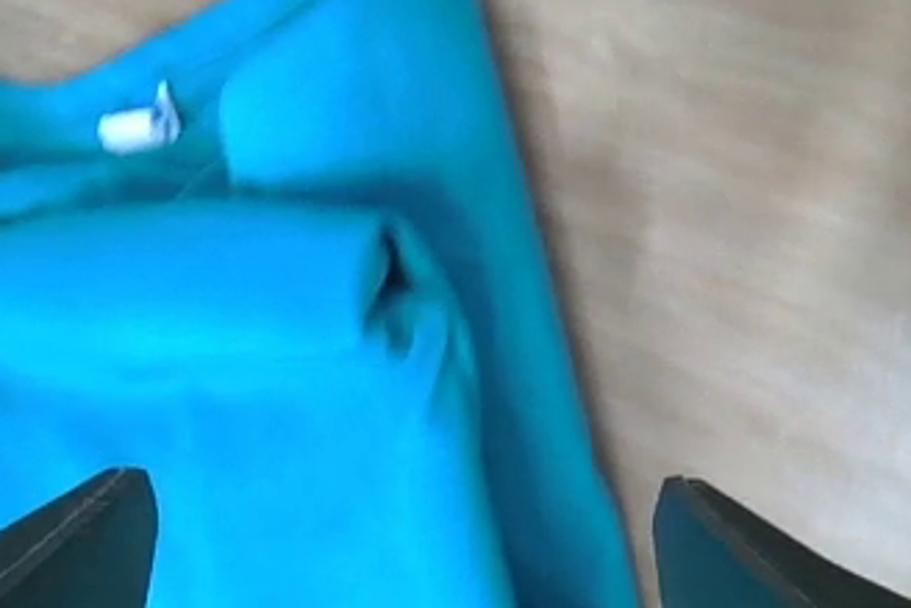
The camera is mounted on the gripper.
How far would the fingers have to move in a straight line to touch the shirt at x=401, y=531? Answer: 9.3 cm
